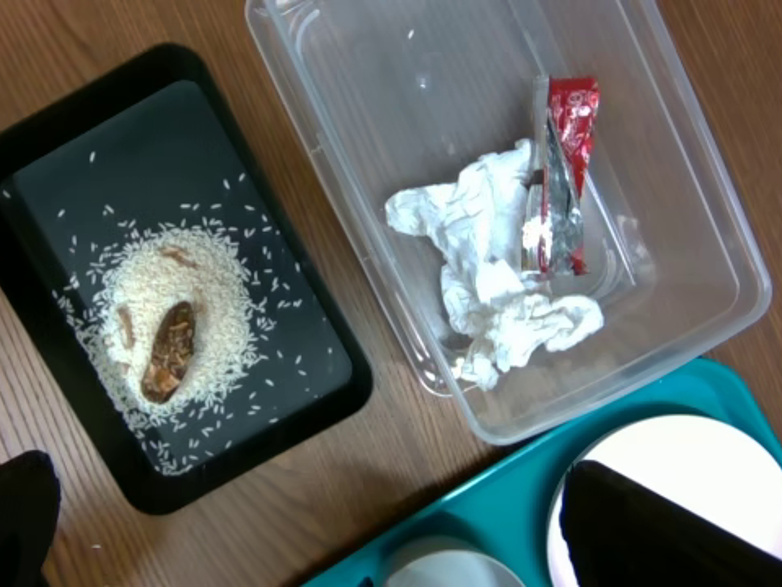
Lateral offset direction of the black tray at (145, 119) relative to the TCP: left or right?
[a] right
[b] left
[b]
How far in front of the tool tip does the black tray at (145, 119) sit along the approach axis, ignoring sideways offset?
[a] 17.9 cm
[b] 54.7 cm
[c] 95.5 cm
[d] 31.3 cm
[d]
